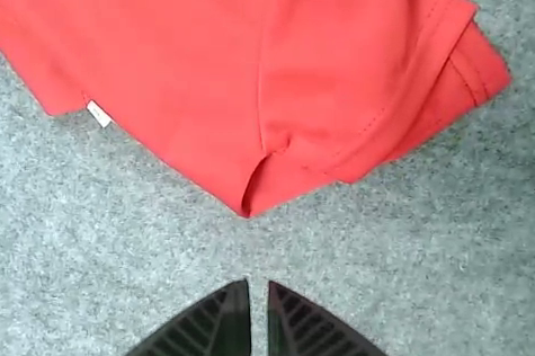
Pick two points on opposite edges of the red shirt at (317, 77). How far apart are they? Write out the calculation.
Physical size ≈ 22.9 cm
Edges: (20, 77), (509, 77)
Size in the image = 509 - 20 = 489 px
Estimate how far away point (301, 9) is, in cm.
19.8
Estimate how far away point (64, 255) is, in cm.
27.0
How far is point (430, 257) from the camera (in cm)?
24.3
